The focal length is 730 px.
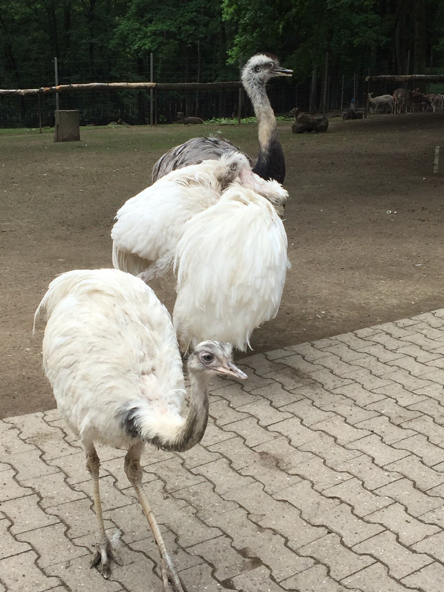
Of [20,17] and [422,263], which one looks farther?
[20,17]

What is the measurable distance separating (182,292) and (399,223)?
497 cm

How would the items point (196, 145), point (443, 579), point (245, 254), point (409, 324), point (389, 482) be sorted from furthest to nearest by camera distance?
point (196, 145) → point (409, 324) → point (245, 254) → point (389, 482) → point (443, 579)

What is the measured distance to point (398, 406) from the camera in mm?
4670

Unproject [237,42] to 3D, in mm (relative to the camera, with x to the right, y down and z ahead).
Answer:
(479, -7692, 22142)

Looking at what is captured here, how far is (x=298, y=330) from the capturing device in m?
5.95

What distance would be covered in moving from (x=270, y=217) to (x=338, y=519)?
2.19 m

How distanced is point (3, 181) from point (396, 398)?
8891 mm

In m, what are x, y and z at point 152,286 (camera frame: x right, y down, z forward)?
(-0.54, -0.08, 5.58)

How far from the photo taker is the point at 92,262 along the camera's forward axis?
24.4 feet

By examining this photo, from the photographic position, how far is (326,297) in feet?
21.7

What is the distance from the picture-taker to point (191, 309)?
4854 millimetres

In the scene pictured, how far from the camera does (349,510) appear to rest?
3.63 meters

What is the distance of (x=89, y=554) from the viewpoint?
332 cm

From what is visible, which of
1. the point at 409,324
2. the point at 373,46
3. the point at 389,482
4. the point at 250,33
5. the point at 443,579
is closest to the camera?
the point at 443,579

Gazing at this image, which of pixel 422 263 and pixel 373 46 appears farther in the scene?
pixel 373 46

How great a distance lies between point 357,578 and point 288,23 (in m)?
19.2

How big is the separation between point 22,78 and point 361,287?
28956 millimetres

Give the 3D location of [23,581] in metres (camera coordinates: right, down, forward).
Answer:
(-0.86, 1.23, 3.12)

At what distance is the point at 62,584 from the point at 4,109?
2691 cm

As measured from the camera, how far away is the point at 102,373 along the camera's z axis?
3.12m

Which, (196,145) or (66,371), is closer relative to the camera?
(66,371)

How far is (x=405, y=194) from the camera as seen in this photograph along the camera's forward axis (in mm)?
10819
